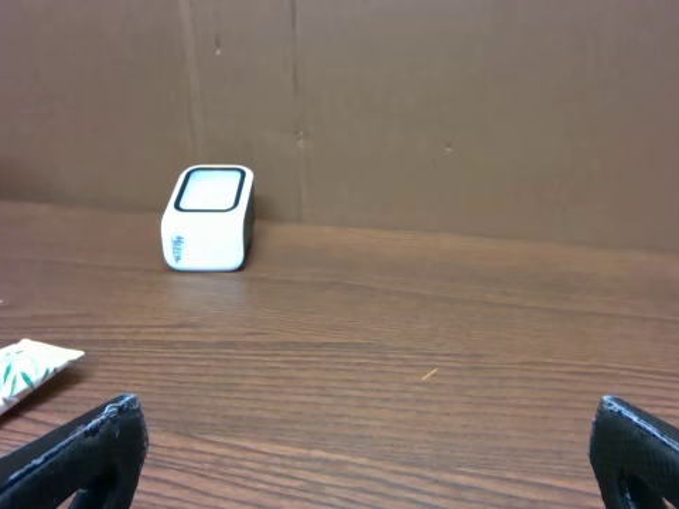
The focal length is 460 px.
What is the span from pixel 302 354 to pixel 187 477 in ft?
0.45

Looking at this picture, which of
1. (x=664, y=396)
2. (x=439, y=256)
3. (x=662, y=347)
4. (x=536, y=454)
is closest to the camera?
(x=536, y=454)

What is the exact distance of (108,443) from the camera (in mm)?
84

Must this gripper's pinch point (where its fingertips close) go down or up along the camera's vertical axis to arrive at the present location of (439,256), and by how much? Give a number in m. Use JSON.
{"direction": "up", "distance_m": 0.032}

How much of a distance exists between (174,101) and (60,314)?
32.0 cm

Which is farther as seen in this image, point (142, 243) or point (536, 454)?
point (142, 243)

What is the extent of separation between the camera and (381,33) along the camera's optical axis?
1.769ft

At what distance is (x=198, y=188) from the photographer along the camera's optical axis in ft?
1.80

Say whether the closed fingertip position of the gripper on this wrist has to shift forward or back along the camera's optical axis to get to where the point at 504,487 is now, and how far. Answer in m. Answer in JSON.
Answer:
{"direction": "forward", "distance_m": 0.185}

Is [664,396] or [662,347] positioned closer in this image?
[664,396]

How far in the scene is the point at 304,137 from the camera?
2.016ft

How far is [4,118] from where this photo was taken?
0.69 meters

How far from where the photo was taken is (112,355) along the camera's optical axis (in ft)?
1.31

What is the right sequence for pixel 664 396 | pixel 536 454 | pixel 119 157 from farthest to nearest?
pixel 119 157 > pixel 664 396 > pixel 536 454

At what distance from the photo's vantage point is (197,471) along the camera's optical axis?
295 mm

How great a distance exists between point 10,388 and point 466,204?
512 mm

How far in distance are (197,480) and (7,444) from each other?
13.5 cm

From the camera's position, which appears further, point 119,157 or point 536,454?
point 119,157

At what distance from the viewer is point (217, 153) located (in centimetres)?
65.0

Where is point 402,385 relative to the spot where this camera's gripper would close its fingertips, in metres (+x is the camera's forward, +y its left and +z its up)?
(0.269, -0.045, -0.070)

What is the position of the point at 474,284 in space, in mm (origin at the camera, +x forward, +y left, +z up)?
(504, -151, -34)

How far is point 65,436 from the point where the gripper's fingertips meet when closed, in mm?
53

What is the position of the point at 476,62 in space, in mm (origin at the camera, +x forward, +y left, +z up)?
(532, -162, 227)

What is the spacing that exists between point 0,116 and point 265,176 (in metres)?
0.41

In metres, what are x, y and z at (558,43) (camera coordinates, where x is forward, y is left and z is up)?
(0.505, -0.249, 0.241)

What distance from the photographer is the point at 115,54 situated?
2.028 ft

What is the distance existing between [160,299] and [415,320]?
10.24 inches
